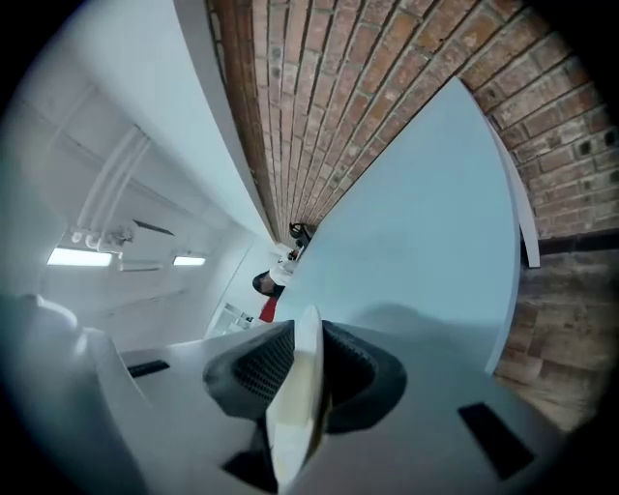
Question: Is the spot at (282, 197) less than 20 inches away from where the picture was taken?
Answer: Nope

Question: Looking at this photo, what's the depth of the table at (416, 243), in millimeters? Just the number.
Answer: 127

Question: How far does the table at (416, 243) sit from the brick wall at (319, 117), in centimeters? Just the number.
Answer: 58

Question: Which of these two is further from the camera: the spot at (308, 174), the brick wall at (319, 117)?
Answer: spot at (308, 174)

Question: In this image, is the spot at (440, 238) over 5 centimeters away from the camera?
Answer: Yep

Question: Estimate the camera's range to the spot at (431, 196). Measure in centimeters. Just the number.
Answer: 13

